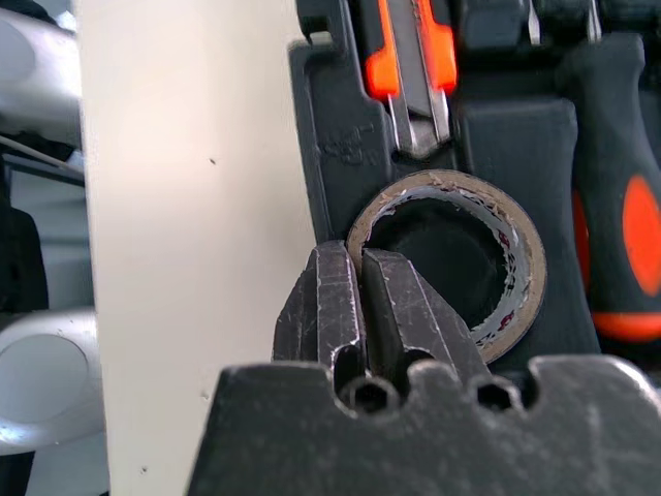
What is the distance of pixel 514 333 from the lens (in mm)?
100

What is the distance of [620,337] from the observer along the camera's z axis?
0.11 metres

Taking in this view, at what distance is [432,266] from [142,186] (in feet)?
0.32

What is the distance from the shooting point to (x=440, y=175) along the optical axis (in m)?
0.10

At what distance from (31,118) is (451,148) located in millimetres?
329

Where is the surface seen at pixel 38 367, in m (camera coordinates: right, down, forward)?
(-0.179, 0.076, 0.256)

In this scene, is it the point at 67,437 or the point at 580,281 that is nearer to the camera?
the point at 580,281

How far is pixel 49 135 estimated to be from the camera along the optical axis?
1.088 feet

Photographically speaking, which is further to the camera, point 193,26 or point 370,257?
point 193,26

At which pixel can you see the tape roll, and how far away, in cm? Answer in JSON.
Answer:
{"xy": [459, 258], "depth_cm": 11.6}

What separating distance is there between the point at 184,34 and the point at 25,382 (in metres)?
0.23

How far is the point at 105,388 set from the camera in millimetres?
132

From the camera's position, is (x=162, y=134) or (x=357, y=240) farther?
(x=162, y=134)

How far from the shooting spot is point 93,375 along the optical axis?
27.3 cm

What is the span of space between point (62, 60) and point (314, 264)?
0.32 meters

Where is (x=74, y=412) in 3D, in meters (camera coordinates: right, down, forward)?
(-0.162, 0.108, 0.264)

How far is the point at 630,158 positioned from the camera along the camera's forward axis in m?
0.11

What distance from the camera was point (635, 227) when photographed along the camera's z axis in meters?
0.11
